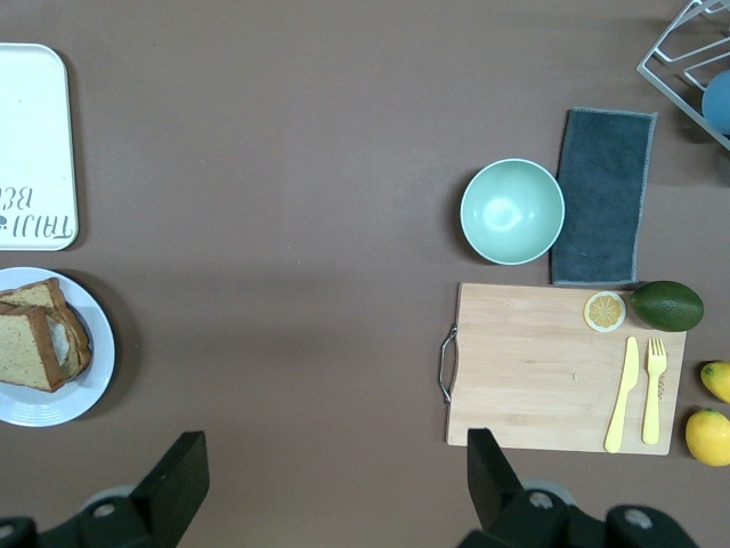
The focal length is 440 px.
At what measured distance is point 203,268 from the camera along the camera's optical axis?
0.61 m

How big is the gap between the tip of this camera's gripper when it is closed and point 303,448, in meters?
0.52

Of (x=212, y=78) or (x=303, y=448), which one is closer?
(x=212, y=78)

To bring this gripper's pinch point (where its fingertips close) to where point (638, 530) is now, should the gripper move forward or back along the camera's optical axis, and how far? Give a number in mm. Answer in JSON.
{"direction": "back", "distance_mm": 73}

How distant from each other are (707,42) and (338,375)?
66.8cm

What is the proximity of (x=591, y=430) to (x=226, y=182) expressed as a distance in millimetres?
624

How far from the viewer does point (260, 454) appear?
2.104ft

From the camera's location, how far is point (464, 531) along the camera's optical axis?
2.158ft

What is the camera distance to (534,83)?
23.00 inches

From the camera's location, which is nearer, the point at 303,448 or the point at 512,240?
the point at 512,240

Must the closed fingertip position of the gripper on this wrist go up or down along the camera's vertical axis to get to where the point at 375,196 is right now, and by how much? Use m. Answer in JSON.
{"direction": "up", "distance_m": 0.167}

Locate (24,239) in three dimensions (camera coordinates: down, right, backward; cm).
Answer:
(-5.0, -47.1, -60.0)

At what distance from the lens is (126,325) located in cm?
61.8

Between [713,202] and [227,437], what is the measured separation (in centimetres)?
76.3

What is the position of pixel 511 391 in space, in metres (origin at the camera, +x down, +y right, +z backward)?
(0.163, 0.205, -0.625)

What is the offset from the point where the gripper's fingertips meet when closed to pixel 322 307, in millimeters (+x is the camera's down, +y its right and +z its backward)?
(-15, -52, -453)

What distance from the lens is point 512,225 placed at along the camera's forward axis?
595 mm

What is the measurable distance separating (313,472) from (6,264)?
0.52 meters

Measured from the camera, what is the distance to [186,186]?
1.951 feet

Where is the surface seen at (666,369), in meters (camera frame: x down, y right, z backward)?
(0.134, 0.428, -0.625)

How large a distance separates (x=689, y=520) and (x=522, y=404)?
32.3 cm

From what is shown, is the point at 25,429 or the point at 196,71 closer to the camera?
the point at 196,71

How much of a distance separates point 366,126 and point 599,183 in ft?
1.07

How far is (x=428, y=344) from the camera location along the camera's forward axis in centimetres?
62.5

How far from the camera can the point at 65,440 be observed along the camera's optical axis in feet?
2.09
